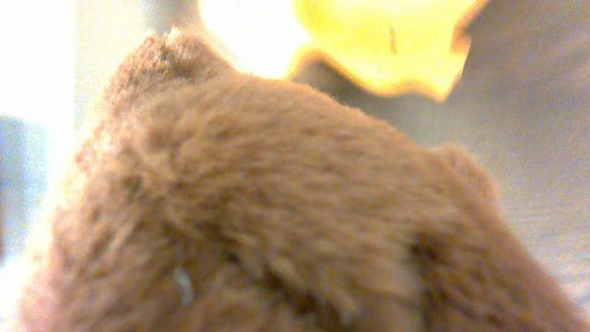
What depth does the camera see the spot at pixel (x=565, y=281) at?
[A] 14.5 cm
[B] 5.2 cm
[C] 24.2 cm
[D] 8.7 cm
[C] 24.2 cm
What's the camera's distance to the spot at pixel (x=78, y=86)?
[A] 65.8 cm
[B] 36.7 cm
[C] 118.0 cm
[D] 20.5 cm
[D] 20.5 cm
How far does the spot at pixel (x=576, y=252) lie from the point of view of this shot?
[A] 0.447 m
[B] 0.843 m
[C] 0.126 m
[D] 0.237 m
[D] 0.237 m
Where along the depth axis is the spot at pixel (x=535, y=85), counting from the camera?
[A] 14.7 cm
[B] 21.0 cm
[B] 21.0 cm
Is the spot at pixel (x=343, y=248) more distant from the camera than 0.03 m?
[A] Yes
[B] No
[A] Yes
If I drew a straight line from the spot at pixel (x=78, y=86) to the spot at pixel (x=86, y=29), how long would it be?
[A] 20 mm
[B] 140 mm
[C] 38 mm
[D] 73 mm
[C] 38 mm
